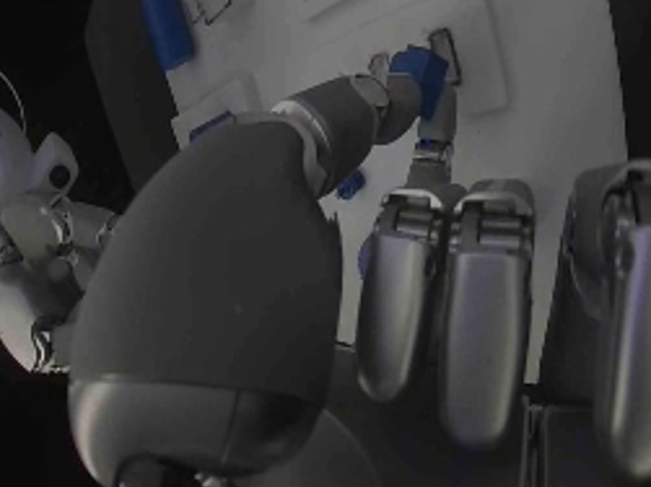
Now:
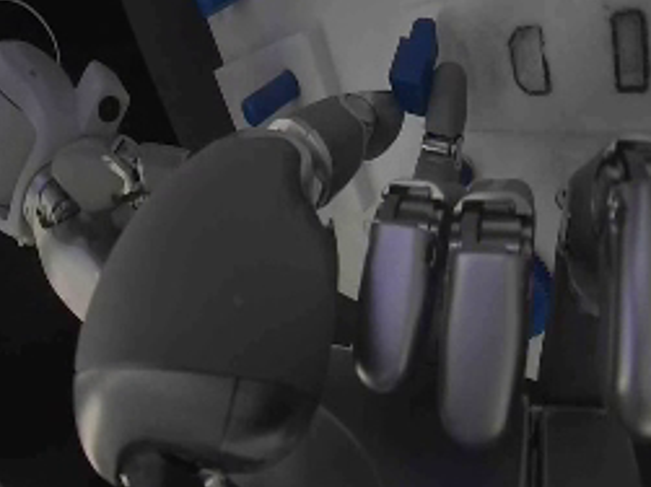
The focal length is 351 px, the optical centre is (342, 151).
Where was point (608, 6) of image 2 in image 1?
[426, 30]
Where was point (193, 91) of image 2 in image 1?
[152, 144]
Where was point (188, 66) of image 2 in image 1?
[149, 120]
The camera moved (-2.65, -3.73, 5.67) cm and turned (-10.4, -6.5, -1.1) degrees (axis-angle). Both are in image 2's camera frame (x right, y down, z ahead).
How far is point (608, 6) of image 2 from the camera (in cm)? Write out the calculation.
Match in image 1: (426, 30)
Lens distortion: too large to triangulate
Depth by eye ≈ 9.2 cm
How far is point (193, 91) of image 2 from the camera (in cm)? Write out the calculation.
Match in image 1: (152, 144)
Lens distortion: too large to triangulate
Depth by eye ≈ 40.8 cm
